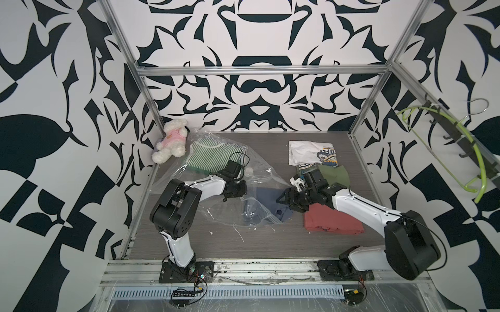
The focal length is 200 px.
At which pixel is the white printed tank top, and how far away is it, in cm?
(300, 152), 111.0 cm
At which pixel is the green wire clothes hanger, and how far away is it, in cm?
(481, 197), 53.4 cm
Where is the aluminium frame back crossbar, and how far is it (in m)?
(261, 70), 0.976 m
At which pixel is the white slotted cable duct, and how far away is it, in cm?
(309, 292), 71.7 cm
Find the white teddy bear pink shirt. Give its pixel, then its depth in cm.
(174, 143), 104.4 cm
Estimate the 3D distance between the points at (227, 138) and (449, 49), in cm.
100.1
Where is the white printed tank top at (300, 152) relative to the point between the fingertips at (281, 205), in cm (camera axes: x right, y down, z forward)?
14.8, -22.6, 27.1
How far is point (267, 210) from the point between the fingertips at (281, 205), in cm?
6.7
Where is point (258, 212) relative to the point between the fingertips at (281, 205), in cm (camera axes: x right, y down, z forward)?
-9.6, 3.5, 2.0
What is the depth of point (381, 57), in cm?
91.8
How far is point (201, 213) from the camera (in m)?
0.86
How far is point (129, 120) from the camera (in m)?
0.92
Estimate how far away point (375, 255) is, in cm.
53.3
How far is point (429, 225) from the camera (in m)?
0.45
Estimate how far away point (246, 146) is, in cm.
111.3
